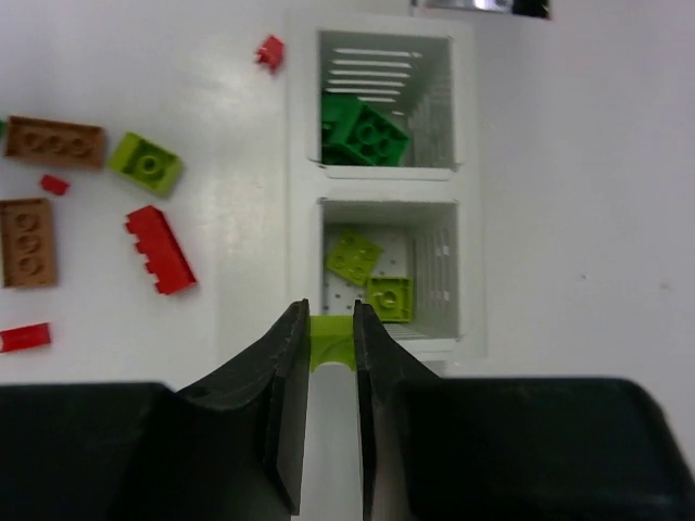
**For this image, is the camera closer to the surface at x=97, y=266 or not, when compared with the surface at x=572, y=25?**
Yes

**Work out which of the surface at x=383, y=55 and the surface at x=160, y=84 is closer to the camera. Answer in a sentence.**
From the camera's viewpoint, the closer of the surface at x=383, y=55 and the surface at x=160, y=84 is the surface at x=383, y=55.

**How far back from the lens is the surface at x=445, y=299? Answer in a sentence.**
The distance from the camera to the surface at x=445, y=299 is 25 centimeters.

